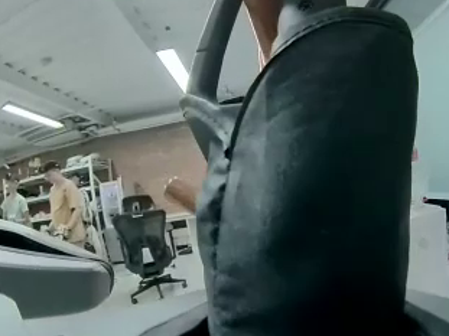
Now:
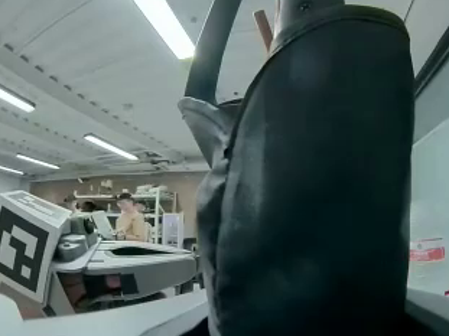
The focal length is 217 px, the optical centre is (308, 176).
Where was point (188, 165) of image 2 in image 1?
[119, 126]
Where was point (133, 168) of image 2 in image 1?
[60, 139]
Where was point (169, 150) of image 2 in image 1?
[96, 111]
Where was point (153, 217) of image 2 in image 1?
[89, 189]
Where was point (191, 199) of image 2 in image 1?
[129, 163]
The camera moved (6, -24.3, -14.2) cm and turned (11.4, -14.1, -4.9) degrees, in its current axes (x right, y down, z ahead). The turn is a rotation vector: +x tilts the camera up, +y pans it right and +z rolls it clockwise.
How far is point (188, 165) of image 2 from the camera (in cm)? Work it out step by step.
In image 1: (119, 126)
Lens distortion: too large to triangulate
Depth by eye ≈ 454.6 cm
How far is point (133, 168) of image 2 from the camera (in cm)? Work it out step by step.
In image 1: (60, 139)
Lens distortion: too large to triangulate
Depth by eye ≈ 438.6 cm
